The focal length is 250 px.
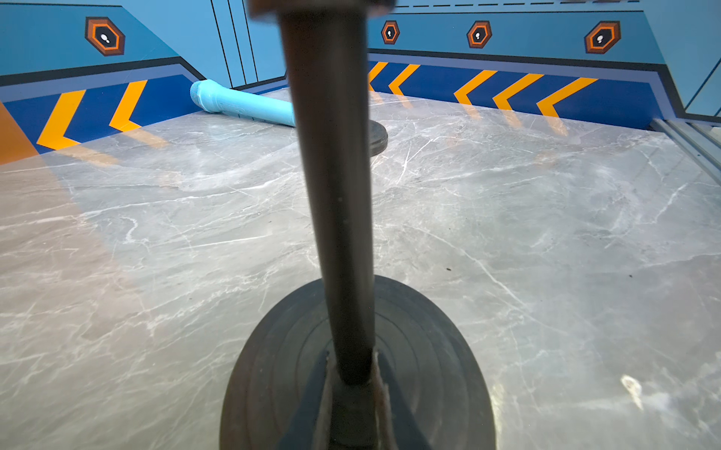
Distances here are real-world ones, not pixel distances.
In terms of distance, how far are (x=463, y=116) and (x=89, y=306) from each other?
515mm

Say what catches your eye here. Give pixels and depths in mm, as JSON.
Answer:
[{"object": "table", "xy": [156, 234], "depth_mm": 203}]

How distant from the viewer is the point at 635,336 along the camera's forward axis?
0.456 ft

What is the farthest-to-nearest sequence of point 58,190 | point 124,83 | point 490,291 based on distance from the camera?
point 124,83
point 58,190
point 490,291

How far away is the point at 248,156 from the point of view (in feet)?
1.037

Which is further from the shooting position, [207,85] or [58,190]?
[207,85]

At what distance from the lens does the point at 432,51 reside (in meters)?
0.570

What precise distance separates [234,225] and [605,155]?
44.4cm

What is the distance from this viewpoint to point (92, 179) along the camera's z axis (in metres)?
0.270

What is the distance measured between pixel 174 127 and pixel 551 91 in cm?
68.7

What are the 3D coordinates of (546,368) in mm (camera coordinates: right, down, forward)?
(97, 69, 126)

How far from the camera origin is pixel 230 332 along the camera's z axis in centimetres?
14.0

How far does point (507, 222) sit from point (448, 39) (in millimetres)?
496

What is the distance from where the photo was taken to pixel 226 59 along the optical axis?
1.714 ft

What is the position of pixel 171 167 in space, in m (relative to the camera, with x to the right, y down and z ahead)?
(-0.210, -0.057, 0.291)

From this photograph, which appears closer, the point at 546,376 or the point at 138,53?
the point at 546,376

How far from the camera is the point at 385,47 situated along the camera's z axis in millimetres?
617

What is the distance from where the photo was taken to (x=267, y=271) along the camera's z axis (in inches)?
6.82
